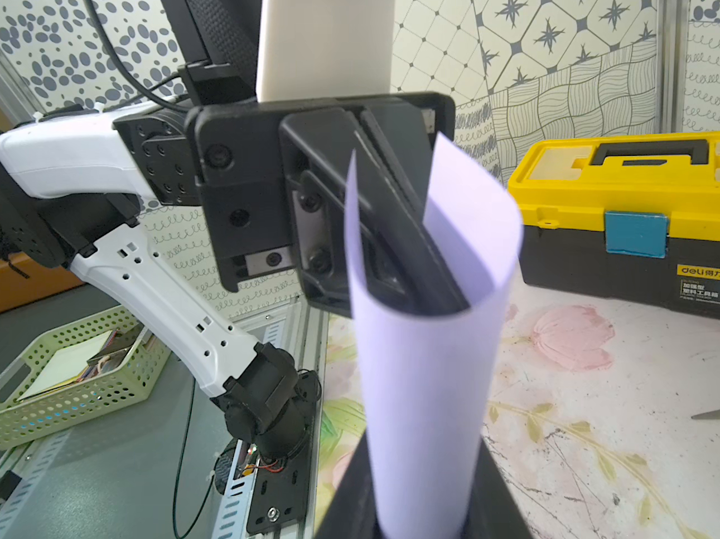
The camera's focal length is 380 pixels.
Fingertips to the yellow toolbox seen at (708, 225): how far? Report lengths in centimetres. Tell me briefly. 44.7 centimeters from the fingertips.
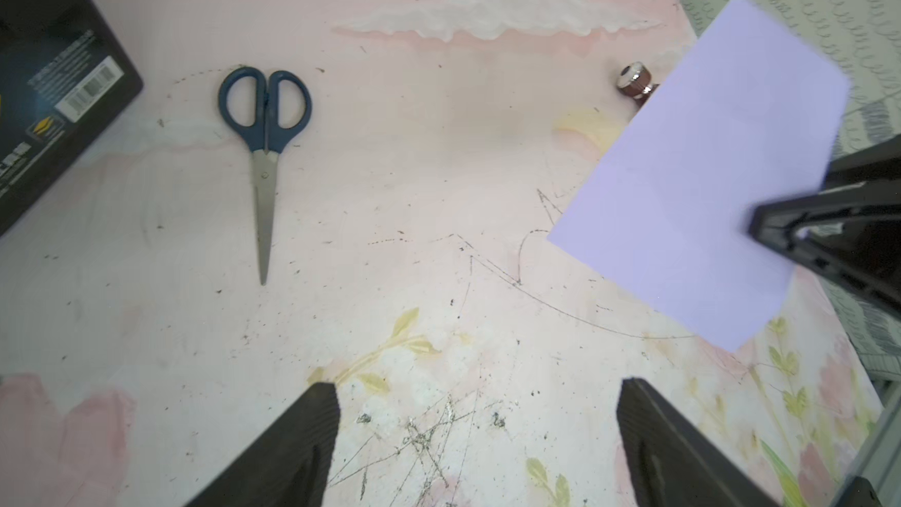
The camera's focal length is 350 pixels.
Fingertips to the paper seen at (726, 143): how far? Report lengths in centimetres. Tell me briefly. 14.5 centimeters from the fingertips.
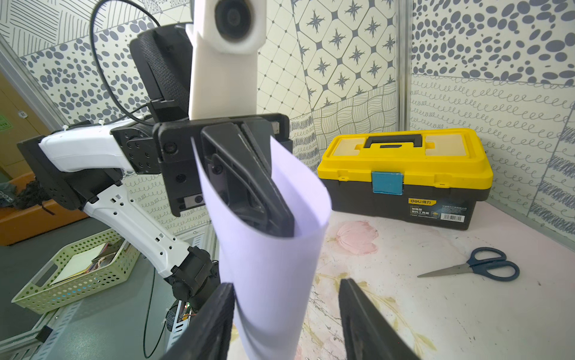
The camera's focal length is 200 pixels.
Fingertips to the yellow toolbox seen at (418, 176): how far? Report lengths in centimetres. Tell me briefly. 44.9 centimeters from the fingertips.
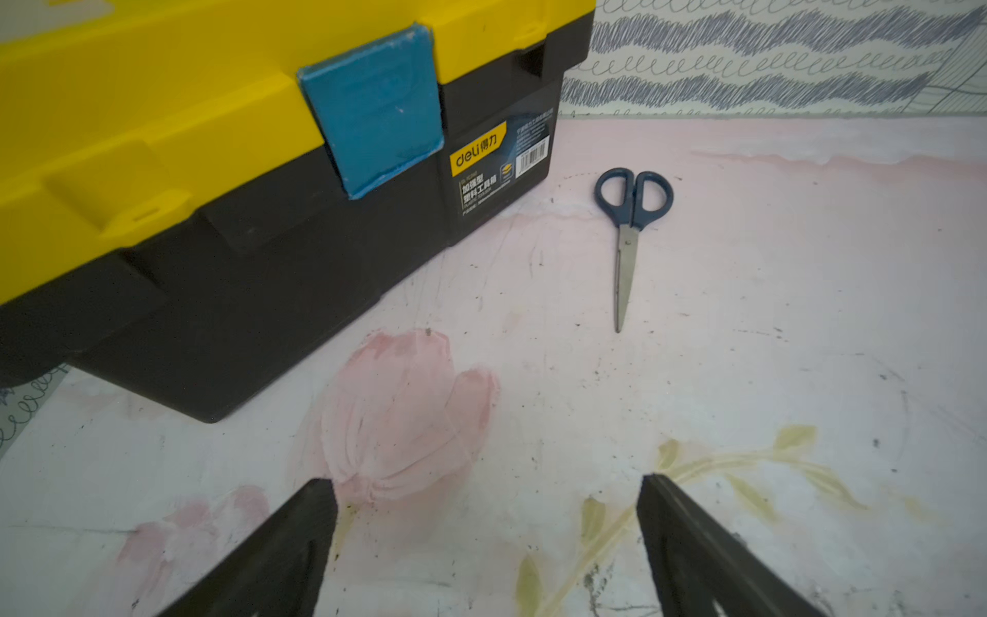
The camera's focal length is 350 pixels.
Fingertips to the toolbox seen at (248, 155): how far? Report lengths in centimetres. Tell me briefly. 14.8 centimeters from the fingertips.
